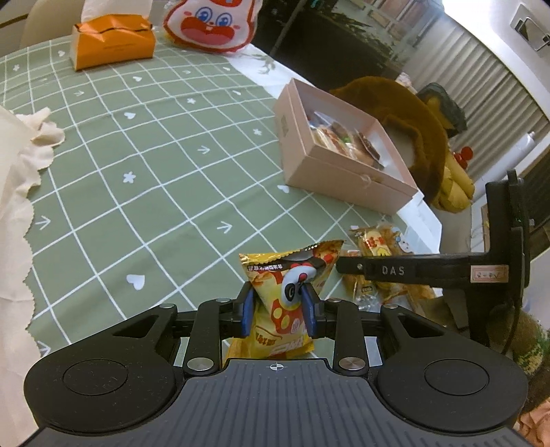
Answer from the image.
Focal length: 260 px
depth of the yellow chip bag @ <292, 296>:
13 centimeters
the green tablecloth @ <138, 172> observed depth:
23 centimeters
foreground pick, the spot at <436, 110> vs the spot at <128, 46>:
the spot at <128, 46>
distance from camera to the spot at <89, 69>:
28 centimeters
larger camera distance the spot at <309, 100> or the spot at <223, 131>:
the spot at <309, 100>
foreground pick, the spot at <320, 56> vs the spot at <123, 403>:
the spot at <123, 403>
the yellow chip bag @ <292, 296> → the spot at <123, 403> length:
10 centimeters
the green tablecloth @ <138, 172> ↔ the spot at <89, 69> distance:
27 centimeters
